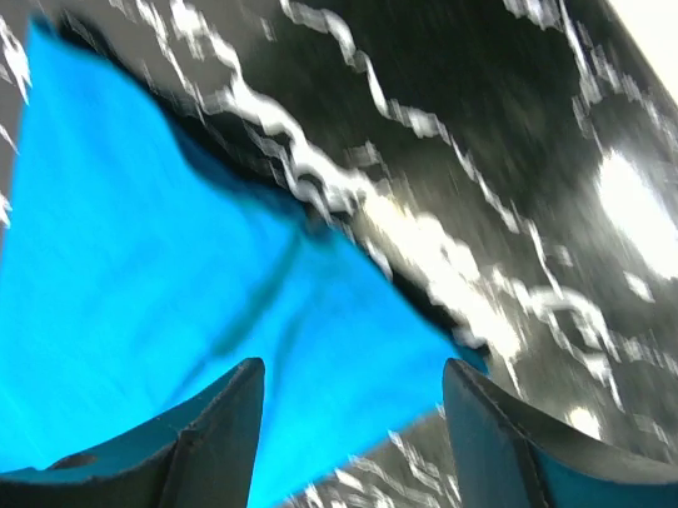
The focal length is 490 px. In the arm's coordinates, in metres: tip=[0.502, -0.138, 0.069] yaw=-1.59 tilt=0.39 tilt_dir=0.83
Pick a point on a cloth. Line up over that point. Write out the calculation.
Cloth: at (154, 272)
Where the gripper would land: (397, 273)
Error right in the image ≈ -0.116 m
Error up in the image ≈ -0.016 m
Image right, in the arm's axes = (cos(yaw), sin(yaw)) = (cos(-1.59), sin(-1.59)) = (-0.019, -1.000)
Image up, in the arm's axes = (-sin(yaw), cos(yaw)) = (1.000, -0.019)
Move = error right · image right + error up · image up = -0.116 · (-0.019, -1.000) + (-0.016) · (1.000, -0.019) = (-0.014, 0.116) m
New position = tip + move = (0.502, -0.138) + (-0.014, 0.116) = (0.488, -0.022) m
Distance to move = √((-0.014)² + 0.116²) = 0.117 m
Lined up before moving (within 0.02 m)? 0.117 ≥ 0.02, so no
